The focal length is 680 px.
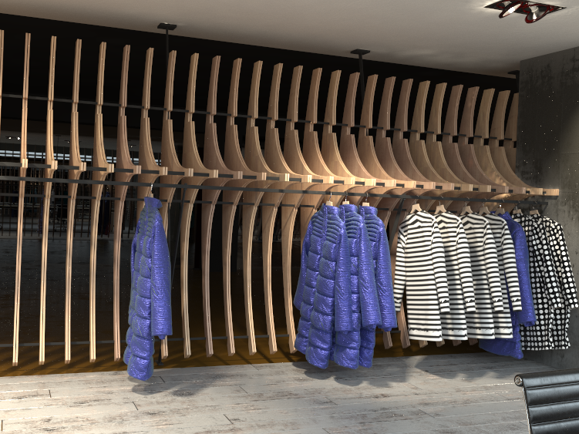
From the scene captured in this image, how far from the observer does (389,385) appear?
5.18m

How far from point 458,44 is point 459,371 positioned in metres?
2.79

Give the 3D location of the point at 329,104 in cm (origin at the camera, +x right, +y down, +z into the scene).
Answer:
(36, -100, 607)

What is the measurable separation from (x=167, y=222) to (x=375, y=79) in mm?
2252

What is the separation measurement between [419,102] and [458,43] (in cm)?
68

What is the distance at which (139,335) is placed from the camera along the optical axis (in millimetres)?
4593

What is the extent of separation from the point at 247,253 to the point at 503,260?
2091 mm

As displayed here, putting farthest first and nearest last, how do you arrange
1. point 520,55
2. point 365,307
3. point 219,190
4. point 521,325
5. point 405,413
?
point 520,55, point 521,325, point 219,190, point 365,307, point 405,413

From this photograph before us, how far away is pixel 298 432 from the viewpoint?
4057 millimetres

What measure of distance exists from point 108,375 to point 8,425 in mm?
1189

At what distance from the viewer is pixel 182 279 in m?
5.59

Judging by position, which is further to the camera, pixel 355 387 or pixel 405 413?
pixel 355 387

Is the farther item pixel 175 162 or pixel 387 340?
pixel 387 340

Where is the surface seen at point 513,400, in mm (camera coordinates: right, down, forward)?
(1593, 1308, 4956)

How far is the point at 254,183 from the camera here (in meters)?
5.68

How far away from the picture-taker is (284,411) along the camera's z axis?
4.43 meters

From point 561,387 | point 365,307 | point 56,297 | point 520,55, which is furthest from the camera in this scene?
point 56,297

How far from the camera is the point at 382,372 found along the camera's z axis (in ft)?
18.3

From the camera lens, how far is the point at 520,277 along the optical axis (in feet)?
18.6

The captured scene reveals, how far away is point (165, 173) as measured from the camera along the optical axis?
15.5 ft

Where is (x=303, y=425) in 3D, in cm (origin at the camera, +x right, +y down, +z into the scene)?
(8, 126, 417)

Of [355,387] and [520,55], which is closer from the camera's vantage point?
[355,387]

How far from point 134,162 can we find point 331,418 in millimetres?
8634
